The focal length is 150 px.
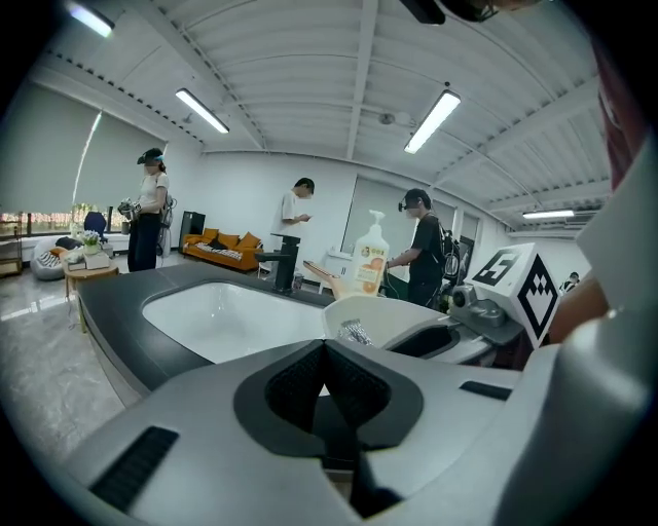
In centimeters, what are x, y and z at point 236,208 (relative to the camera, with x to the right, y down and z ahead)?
(-200.7, -126.2, 316.0)

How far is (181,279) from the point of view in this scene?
36.1 centimetres

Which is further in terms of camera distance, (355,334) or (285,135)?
(285,135)

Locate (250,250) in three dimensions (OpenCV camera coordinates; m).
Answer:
(-1.452, -0.254, 2.845)

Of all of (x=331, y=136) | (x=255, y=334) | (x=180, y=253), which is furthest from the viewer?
(x=180, y=253)

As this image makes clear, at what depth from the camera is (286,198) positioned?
1.529 meters

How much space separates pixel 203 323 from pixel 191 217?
3.968 meters

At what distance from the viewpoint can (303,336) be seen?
39.1cm

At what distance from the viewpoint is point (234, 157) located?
299.9 cm

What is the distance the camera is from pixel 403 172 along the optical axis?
106.66 inches

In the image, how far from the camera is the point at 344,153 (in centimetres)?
273.4

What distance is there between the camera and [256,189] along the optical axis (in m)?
3.092

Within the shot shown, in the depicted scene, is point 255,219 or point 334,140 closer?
point 334,140

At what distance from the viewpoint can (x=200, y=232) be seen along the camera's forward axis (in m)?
3.227

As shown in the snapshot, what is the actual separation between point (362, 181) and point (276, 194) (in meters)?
1.886

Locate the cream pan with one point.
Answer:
(386, 317)

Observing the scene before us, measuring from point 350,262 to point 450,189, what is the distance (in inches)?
111.00

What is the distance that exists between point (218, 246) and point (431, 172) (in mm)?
4696
